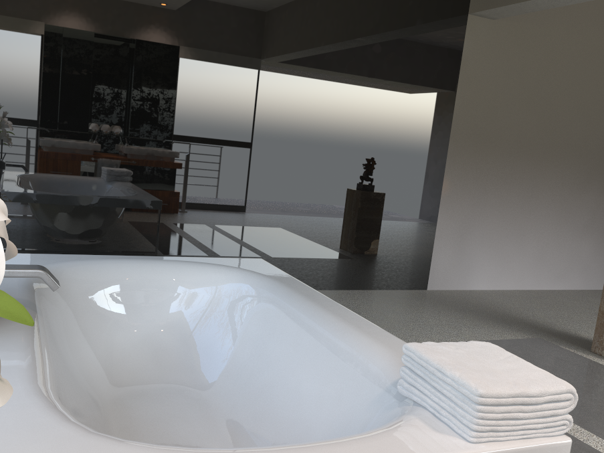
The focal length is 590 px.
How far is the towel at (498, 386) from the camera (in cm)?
152.3
